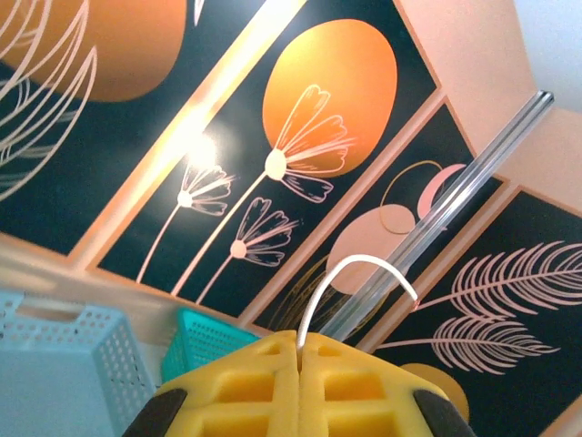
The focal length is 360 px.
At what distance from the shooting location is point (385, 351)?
0.827 meters

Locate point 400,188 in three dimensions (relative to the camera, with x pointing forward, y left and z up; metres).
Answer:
(0.782, -0.242, 0.071)

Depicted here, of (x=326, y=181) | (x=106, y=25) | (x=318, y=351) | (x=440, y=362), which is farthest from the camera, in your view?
(x=440, y=362)

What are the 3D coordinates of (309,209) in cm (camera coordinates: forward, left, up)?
(69.3, -3.9, 2.1)

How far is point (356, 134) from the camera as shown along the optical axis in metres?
0.655

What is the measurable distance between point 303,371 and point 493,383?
0.765 meters

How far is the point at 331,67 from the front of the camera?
565mm

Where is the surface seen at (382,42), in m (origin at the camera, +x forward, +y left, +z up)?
(0.584, -0.152, 0.291)

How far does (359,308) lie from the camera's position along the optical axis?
2.918 ft

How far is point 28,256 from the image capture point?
0.495 m

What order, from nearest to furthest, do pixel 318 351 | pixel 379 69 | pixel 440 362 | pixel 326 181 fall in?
pixel 318 351 < pixel 379 69 < pixel 326 181 < pixel 440 362

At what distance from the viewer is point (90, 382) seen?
0.507 metres

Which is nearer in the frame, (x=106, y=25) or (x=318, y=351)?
(x=318, y=351)

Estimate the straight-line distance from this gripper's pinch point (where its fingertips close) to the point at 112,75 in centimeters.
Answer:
45.7

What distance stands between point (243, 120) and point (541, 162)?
67.2cm

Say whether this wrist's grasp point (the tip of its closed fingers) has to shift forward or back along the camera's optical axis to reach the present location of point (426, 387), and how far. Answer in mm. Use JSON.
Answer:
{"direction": "back", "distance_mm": 28}

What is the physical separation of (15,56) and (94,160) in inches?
5.37

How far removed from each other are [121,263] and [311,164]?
1.167ft

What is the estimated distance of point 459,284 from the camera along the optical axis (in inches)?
30.97

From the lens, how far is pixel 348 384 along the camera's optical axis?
72 millimetres

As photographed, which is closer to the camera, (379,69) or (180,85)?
(180,85)

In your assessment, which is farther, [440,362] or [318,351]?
[440,362]

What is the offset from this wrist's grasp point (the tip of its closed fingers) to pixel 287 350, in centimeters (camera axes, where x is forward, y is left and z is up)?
(-1.3, 0.2, 0.5)

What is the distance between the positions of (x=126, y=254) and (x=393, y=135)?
0.524m

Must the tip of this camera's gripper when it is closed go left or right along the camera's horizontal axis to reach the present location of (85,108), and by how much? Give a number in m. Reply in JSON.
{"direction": "left", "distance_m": 0.253}

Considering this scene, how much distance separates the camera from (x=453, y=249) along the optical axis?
82.7 centimetres

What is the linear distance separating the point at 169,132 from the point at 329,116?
0.265 m
